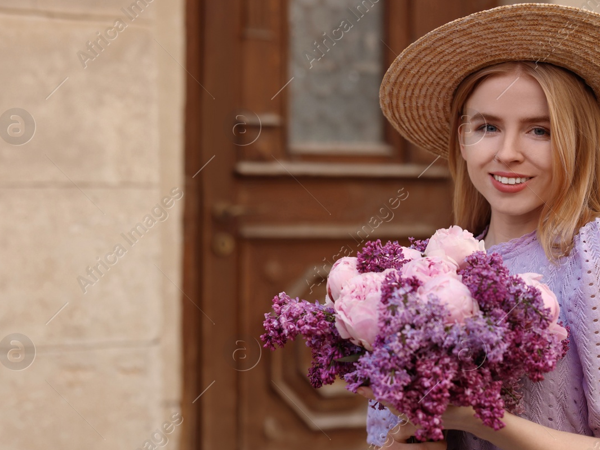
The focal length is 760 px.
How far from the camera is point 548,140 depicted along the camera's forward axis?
4.51 ft

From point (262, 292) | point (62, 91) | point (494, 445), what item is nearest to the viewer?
point (494, 445)

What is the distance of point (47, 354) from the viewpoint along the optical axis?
108 inches

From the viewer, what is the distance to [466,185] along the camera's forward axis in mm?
1670

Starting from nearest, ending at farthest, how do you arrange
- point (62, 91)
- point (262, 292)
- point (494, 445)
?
point (494, 445) < point (62, 91) < point (262, 292)

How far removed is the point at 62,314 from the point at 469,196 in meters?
1.67

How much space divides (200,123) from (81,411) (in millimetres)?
1211

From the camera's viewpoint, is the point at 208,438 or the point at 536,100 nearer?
the point at 536,100

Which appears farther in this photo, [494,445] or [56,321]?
[56,321]

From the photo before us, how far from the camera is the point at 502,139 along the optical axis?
1400mm

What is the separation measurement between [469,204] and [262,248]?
5.49ft

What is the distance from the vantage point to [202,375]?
3.17 meters

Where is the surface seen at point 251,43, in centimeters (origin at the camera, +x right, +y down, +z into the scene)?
(-20, -75, 318)

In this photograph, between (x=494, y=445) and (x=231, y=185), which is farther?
(x=231, y=185)

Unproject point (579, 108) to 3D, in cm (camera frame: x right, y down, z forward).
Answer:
(53, -22, 141)

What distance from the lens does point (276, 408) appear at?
329 centimetres

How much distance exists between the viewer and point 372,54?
3.38m

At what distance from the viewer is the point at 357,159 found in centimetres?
338

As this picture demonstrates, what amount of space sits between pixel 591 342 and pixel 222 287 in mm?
2124

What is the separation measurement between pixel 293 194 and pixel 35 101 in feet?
3.60

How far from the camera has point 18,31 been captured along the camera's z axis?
268 cm

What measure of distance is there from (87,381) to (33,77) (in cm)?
108

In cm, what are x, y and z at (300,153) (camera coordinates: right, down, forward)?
(0, -31, 328)
